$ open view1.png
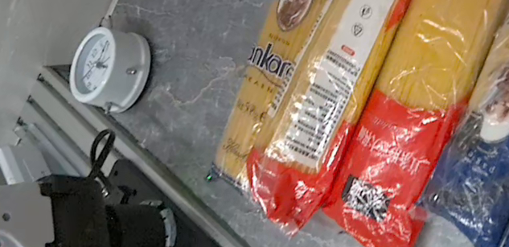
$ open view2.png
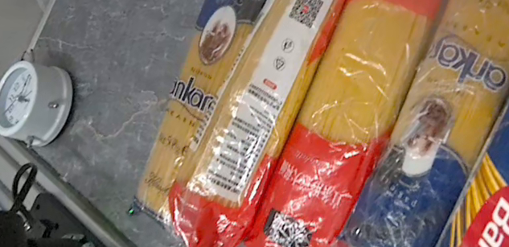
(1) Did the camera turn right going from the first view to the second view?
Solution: Yes
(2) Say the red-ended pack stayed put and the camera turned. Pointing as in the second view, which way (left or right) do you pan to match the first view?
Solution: Left
